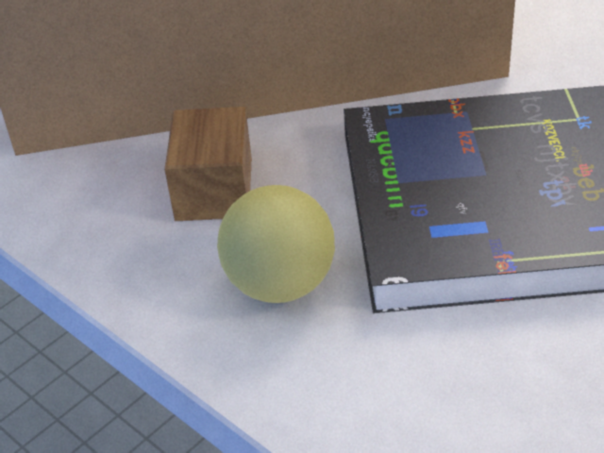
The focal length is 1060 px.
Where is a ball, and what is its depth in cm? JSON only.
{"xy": [276, 243], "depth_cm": 48.1}
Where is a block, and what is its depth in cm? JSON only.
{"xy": [208, 161], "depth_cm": 54.2}
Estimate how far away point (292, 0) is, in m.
0.583
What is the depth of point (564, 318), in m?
0.501
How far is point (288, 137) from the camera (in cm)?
61.6
